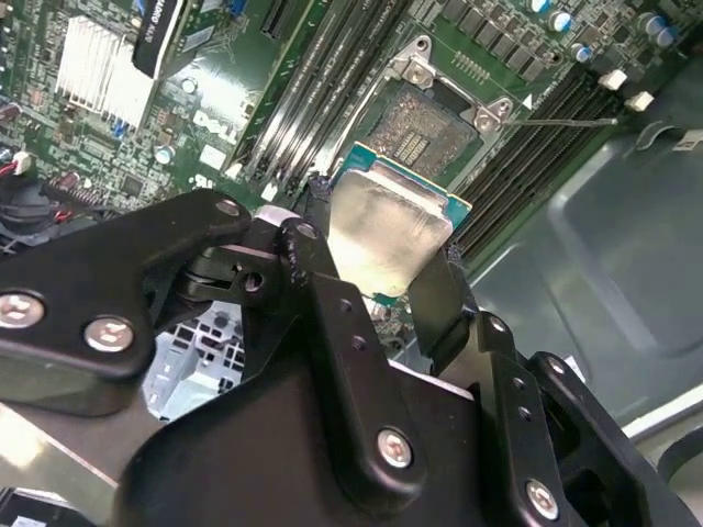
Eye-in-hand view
[INFO] the point at [414, 261] depth (from camera): 15.3cm
[INFO] farther item, the point at [387, 287] vs the point at [592, 249]: the point at [592, 249]
[INFO] nearer to lens (the point at [336, 113] / the point at [613, 394]): the point at [613, 394]
[INFO] depth of the point at [125, 156]: 25.8cm
[INFO] the point at [258, 92] camera depth: 23.5cm
